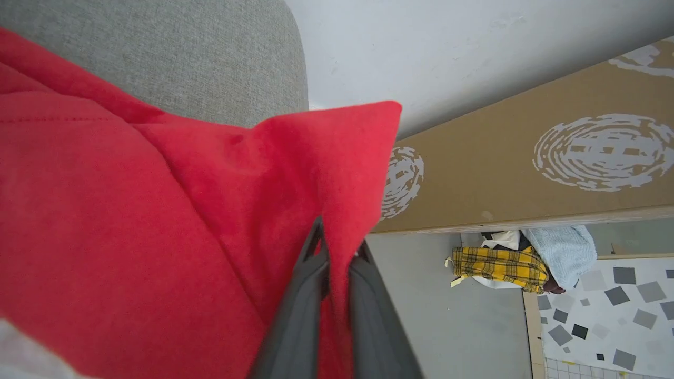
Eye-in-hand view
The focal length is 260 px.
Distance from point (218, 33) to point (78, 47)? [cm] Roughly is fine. 9 cm
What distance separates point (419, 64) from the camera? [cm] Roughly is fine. 54 cm
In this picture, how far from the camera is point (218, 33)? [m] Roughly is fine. 0.20 m
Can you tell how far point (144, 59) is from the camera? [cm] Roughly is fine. 15 cm
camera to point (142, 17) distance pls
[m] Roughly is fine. 0.16 m
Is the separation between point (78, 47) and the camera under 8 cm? No
